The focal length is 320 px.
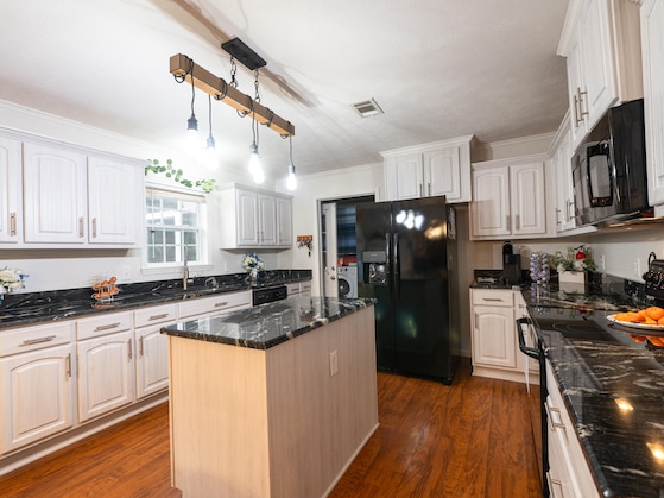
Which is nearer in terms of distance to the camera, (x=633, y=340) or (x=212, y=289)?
(x=633, y=340)

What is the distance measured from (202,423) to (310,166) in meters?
3.53

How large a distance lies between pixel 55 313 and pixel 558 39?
3.63m

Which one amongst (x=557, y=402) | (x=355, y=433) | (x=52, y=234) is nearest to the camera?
(x=557, y=402)

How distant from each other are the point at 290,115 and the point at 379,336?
238cm

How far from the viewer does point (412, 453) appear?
2.09 meters

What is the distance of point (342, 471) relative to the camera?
6.22ft

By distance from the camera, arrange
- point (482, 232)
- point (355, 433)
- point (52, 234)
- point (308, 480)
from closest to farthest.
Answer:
point (308, 480) → point (355, 433) → point (52, 234) → point (482, 232)

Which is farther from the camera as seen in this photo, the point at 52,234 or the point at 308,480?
the point at 52,234

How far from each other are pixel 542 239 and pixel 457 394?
6.25 ft

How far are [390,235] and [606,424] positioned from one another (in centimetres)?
277

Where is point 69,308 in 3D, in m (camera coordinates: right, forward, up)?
(-1.98, 2.45, -0.45)

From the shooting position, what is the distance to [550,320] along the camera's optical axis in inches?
64.8

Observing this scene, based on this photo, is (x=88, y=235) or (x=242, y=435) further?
(x=88, y=235)

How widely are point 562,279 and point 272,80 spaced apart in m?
2.92

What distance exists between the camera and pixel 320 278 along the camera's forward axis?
4861 millimetres

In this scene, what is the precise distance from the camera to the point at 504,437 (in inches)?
87.3

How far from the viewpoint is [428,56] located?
201 centimetres

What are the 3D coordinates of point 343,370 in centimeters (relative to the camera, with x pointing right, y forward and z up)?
(7, 195, -73)

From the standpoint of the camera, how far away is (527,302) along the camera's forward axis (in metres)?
2.14

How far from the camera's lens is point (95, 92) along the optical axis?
91.9 inches

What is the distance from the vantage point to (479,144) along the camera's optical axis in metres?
3.69

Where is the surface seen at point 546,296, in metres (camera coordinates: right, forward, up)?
(1.52, 2.30, -0.34)
